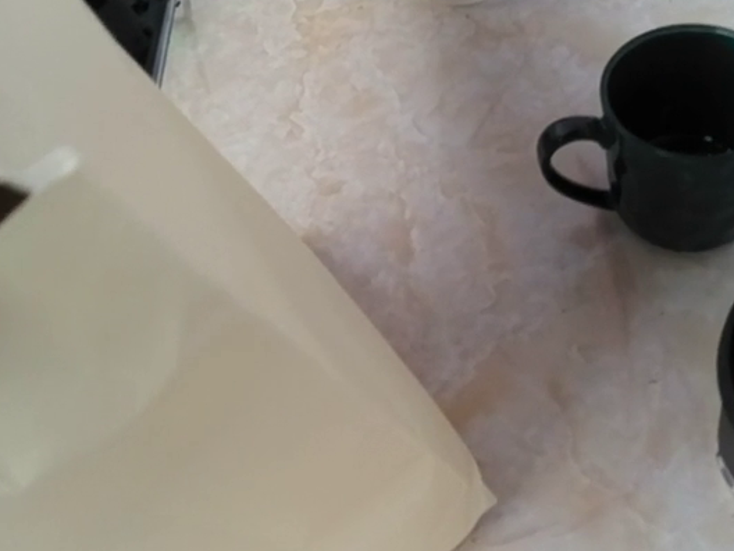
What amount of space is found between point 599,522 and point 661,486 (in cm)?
3.2

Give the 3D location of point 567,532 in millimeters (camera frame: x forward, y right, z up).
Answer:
(304, 91, -116)

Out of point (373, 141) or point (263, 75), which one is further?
point (263, 75)

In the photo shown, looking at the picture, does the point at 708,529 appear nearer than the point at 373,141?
Yes

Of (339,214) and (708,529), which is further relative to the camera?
(339,214)

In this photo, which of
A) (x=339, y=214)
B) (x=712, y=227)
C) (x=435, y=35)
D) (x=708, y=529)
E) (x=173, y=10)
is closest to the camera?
(x=708, y=529)

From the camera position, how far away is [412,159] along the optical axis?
443 millimetres

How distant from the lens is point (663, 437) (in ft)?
1.02

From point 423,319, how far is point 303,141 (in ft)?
0.55

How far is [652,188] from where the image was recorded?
315mm

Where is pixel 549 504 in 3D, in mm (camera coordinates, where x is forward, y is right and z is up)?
(313, 84, -105)

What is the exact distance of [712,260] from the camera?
0.35 m

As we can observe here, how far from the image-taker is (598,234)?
14.78 inches

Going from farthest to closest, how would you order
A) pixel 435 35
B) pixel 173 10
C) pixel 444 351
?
pixel 173 10
pixel 435 35
pixel 444 351

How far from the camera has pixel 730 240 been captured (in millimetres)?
341

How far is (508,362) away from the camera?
1.164 feet

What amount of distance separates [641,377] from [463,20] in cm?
29.7

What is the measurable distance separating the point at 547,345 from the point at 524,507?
3.26 inches

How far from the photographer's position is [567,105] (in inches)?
16.86

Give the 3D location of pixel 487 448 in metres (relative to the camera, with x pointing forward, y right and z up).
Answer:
(0.335, 0.058, -0.084)

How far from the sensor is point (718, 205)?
309mm

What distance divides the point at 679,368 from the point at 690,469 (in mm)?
51

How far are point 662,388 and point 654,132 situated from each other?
14.2cm
